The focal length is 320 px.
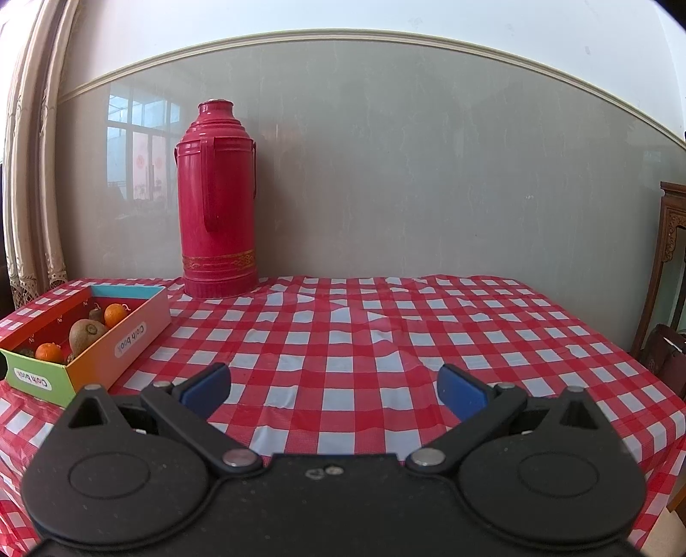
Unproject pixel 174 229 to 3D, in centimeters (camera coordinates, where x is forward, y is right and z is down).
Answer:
(64.8, -37.1, -14.1)

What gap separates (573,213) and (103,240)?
119.6 centimetres

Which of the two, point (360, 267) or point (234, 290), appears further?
point (360, 267)

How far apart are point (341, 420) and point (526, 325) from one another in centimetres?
33.6

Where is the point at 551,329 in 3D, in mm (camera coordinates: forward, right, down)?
(411, 331, 59)

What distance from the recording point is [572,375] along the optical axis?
0.963ft

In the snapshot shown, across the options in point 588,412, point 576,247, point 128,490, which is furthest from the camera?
point 576,247

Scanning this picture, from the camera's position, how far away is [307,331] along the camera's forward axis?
0.426 metres

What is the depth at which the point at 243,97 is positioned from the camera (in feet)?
1.840

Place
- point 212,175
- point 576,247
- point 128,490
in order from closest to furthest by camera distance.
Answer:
point 128,490, point 212,175, point 576,247

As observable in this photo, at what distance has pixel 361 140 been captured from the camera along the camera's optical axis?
0.593 m

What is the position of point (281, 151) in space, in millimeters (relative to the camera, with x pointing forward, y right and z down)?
(600, -115, -287)

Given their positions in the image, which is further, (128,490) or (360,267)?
(360,267)

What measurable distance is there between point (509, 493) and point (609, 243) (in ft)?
3.152

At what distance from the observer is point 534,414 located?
0.244 ft

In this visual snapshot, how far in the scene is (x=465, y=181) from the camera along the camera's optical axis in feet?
2.016

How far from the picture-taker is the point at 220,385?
0.115 metres

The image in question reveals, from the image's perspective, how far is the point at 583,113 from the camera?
1.764 feet

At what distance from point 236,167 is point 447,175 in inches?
16.52

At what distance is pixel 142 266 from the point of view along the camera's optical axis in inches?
26.50

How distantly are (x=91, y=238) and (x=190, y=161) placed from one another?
453 mm

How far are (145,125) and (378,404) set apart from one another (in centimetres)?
74.9

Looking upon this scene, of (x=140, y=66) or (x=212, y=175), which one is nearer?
(x=212, y=175)
